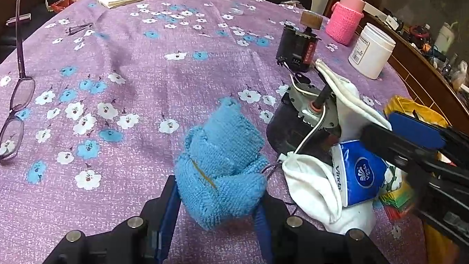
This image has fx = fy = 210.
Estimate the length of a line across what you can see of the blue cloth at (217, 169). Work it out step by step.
Actual size ≈ 5.0 cm
Endpoints: (180, 196), (262, 137)
Size in the image = sqrt((262 - 180)^2 + (196 - 137)^2) = 101 px
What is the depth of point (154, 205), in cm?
9.1
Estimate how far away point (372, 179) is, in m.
0.14
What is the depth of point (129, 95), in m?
0.21
